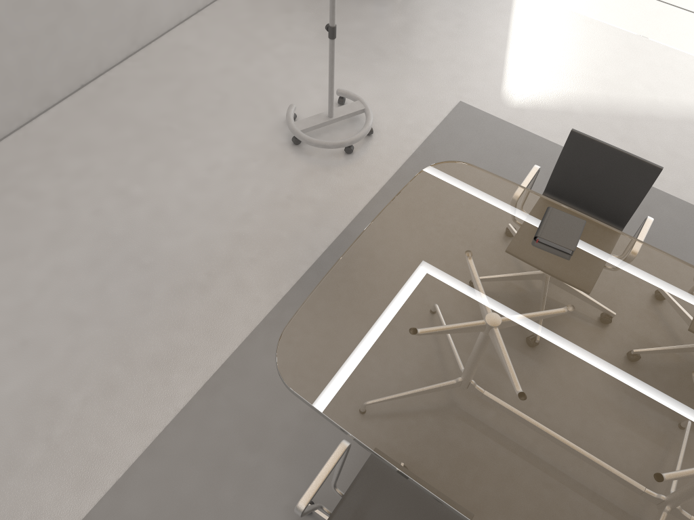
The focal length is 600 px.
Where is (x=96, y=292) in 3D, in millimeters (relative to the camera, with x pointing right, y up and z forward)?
(-1276, -164, 3063)

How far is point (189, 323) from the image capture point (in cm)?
298

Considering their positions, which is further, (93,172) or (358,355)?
(93,172)

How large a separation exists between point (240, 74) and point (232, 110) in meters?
0.37

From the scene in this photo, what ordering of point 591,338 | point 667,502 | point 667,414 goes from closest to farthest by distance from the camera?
point 667,502, point 667,414, point 591,338

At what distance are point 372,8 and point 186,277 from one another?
9.04ft

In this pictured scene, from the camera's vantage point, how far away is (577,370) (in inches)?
82.5

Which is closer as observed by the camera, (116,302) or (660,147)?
(116,302)

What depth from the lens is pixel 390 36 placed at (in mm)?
4452

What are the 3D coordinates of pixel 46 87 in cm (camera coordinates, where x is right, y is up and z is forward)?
(-189, 108, 377)

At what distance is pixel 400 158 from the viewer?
3704 millimetres

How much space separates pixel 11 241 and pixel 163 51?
1.79 m

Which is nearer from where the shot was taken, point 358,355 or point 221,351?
point 358,355

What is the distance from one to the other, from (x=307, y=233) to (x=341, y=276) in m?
1.08

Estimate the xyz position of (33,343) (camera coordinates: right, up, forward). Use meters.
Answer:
(-1.50, -0.40, 2.88)

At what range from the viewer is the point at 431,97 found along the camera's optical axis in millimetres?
4054

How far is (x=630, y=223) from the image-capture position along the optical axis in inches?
136

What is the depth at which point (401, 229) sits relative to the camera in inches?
96.1

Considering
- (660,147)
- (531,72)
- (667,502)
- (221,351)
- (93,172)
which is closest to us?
(667,502)

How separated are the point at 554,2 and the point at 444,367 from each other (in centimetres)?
385

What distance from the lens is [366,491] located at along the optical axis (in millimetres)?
2117

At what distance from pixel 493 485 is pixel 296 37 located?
11.6 feet

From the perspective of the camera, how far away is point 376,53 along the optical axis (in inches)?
170
